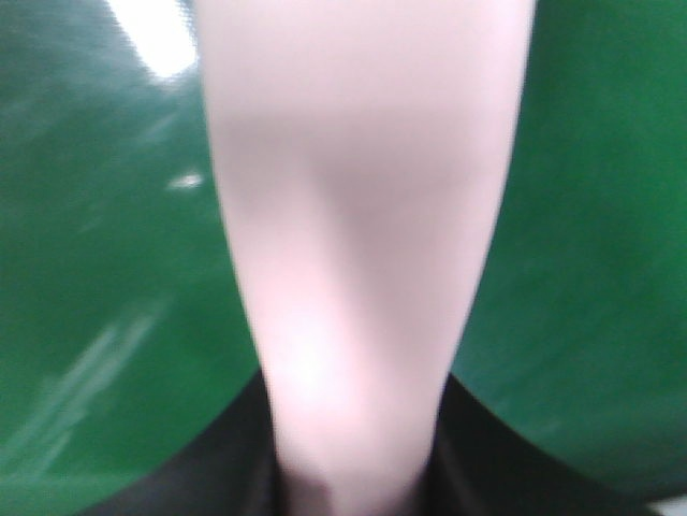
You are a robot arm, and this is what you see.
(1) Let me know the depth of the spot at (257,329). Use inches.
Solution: about 3.3 in
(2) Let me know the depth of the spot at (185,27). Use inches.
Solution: about 5.7 in
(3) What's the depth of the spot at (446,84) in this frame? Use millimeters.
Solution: about 68 mm
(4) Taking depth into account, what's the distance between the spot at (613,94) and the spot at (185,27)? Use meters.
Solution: about 0.121 m
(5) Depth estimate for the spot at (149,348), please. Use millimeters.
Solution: about 183 mm
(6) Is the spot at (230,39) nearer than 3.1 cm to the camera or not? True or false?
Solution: false
